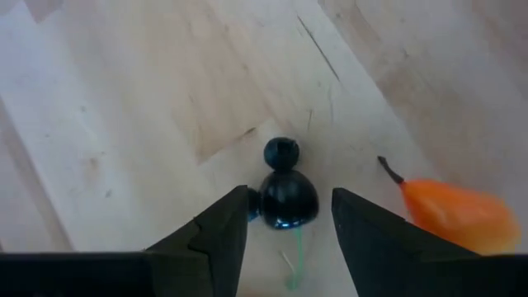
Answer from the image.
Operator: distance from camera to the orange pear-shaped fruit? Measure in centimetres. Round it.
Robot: 9 centimetres
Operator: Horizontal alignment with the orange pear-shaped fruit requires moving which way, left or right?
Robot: right
